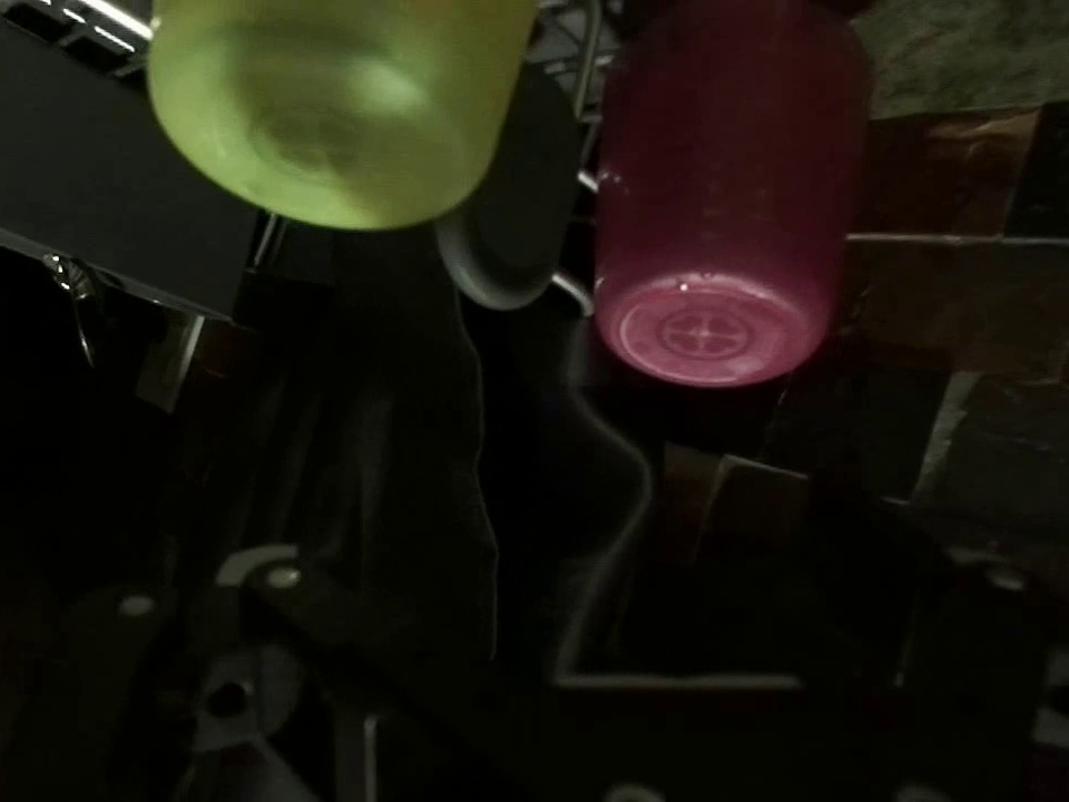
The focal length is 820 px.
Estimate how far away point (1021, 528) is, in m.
0.252
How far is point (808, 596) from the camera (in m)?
0.295
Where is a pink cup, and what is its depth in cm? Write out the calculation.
Position in the image: (729, 201)
Edges: (596, 179), (856, 204)
Size in pixels = √((856 − 596)² + (204 − 179)²) = 261 px
Physical size ≈ 6.6 cm
Depth = focal length × physical size / size in pixels = 820 × 6.6 / 261 = 20.7 cm
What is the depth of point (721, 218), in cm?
19.1
